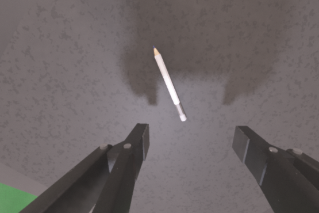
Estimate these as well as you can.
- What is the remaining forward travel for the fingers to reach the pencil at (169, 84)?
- Approx. 0.050 m
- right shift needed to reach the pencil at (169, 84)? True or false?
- False
